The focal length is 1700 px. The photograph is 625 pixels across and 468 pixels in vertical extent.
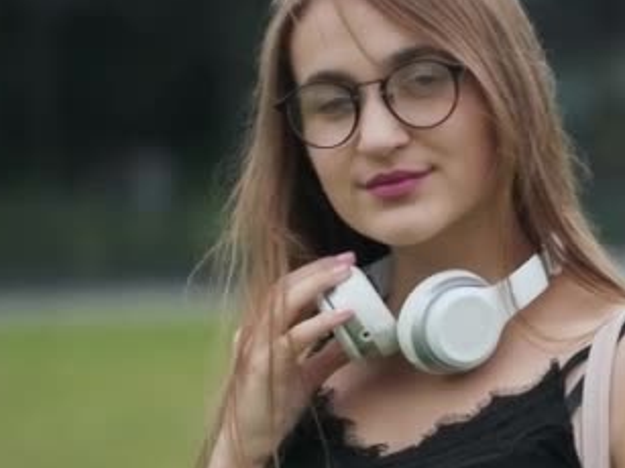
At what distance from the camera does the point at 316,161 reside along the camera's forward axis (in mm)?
2262

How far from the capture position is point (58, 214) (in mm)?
22345

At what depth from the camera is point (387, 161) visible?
218 cm

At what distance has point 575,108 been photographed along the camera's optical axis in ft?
79.4

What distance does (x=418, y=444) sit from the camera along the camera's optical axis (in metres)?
2.18

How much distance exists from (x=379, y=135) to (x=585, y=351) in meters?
0.37

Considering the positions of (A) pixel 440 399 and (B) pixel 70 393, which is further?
(B) pixel 70 393

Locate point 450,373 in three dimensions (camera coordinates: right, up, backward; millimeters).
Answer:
(181, -183, -2226)

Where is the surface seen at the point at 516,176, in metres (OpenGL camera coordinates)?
(0.27, 0.08, -2.26)

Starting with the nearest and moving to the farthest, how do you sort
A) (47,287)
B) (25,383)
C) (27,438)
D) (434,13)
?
1. (434,13)
2. (27,438)
3. (25,383)
4. (47,287)

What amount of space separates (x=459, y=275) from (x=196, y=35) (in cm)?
2043

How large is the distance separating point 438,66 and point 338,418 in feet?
1.66

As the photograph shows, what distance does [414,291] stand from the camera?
219 cm

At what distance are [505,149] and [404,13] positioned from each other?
22 cm

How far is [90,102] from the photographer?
22.3 meters

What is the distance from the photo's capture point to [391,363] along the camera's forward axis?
7.76 ft

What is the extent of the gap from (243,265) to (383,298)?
0.69 ft

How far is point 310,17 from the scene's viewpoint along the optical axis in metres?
2.23

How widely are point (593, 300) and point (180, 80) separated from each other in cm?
2039

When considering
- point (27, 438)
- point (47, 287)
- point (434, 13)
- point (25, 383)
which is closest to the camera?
point (434, 13)

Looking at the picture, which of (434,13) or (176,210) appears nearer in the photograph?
(434,13)

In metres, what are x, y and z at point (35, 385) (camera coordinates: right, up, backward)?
(-2.01, -1.10, -12.59)

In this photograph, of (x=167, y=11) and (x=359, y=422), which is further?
(x=167, y=11)
